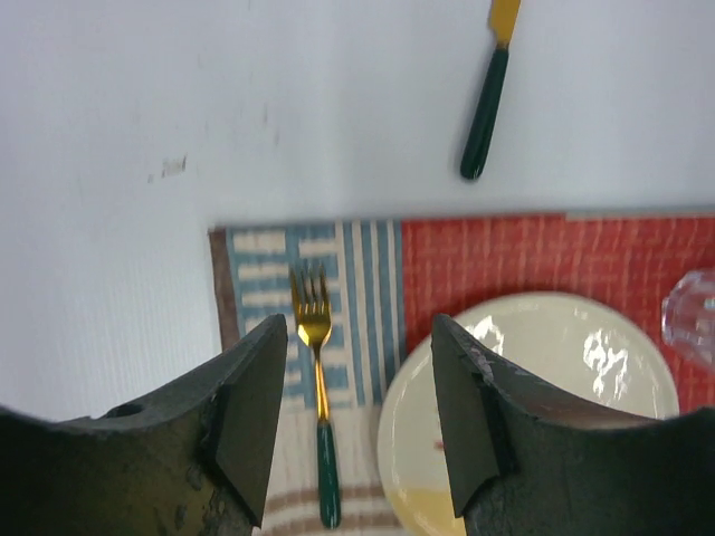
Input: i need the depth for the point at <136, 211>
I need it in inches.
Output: 10.9 in
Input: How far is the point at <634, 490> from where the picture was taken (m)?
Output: 0.044 m
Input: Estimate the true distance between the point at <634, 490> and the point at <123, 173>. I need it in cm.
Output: 30.2 cm
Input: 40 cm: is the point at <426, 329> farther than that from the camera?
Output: No
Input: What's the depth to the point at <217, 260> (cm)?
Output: 27.2 cm
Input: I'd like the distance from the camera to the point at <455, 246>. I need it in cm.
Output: 27.7 cm
